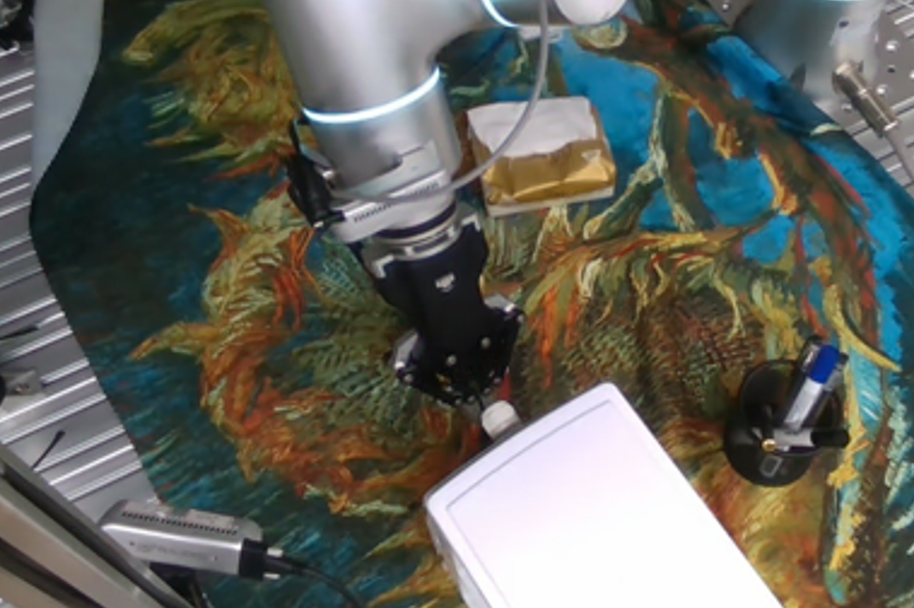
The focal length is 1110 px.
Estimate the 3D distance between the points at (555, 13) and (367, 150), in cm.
16.0
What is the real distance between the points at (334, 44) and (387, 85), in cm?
4.5
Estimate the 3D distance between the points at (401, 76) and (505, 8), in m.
0.090
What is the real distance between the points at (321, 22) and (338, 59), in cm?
2.6
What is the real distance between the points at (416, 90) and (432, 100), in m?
0.033
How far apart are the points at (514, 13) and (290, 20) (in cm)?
15.5
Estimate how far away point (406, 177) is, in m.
0.780
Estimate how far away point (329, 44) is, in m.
0.724
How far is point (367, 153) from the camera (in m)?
0.767
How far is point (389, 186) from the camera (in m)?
0.781
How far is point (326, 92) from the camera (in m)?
0.745
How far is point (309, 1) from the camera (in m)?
0.709
